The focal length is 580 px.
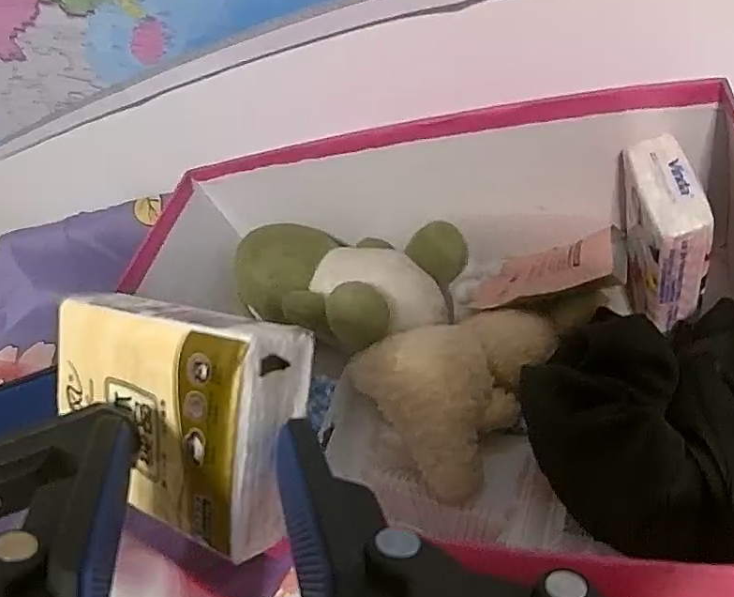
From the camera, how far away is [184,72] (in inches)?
13.44

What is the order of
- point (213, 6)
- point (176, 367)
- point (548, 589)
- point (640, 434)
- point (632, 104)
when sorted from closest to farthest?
point (548, 589), point (176, 367), point (640, 434), point (632, 104), point (213, 6)

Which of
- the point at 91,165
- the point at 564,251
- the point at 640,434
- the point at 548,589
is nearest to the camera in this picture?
the point at 548,589

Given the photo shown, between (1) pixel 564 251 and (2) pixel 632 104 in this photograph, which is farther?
(1) pixel 564 251

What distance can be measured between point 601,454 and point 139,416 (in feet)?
0.435

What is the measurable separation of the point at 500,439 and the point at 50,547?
18.0 cm

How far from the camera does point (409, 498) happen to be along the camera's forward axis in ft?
0.679

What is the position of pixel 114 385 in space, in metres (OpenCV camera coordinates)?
(-0.063, 0.022, 0.134)

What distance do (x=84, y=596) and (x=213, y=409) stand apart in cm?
5.8

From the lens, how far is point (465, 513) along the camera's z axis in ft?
0.650

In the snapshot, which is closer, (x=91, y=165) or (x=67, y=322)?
(x=67, y=322)

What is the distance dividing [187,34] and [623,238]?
0.271m

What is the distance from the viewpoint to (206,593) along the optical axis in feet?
0.628

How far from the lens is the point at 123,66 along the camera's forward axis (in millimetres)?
349

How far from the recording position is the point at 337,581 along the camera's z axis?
0.243ft

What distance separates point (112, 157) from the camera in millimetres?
428

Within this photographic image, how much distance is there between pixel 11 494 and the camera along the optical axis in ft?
0.354

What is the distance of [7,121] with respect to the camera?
0.427m

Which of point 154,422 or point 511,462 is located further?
point 511,462

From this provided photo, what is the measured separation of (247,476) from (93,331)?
5.8cm

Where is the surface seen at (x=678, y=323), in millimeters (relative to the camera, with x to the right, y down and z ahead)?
(128, 10, 208)

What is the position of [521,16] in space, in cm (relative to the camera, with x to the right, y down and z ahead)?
(8.5, -13.5, 25.5)

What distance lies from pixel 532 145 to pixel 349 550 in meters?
0.203
